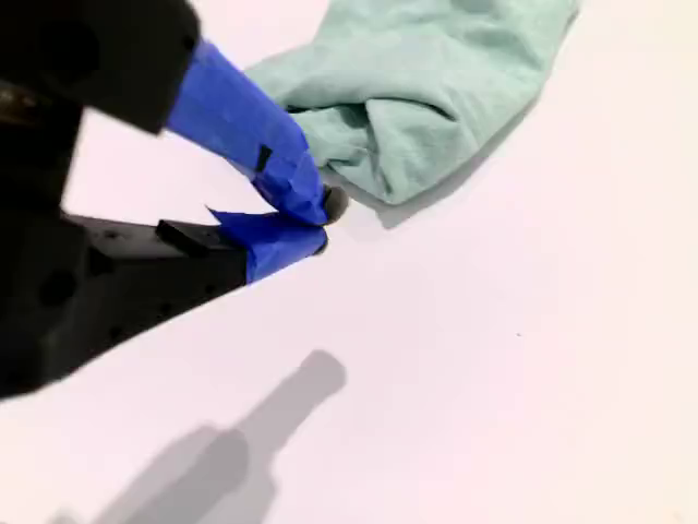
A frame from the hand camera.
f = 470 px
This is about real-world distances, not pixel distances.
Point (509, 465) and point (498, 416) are 1.4 cm apart.
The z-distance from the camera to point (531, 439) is 13.2 cm.
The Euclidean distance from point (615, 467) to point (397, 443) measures 5.8 cm.
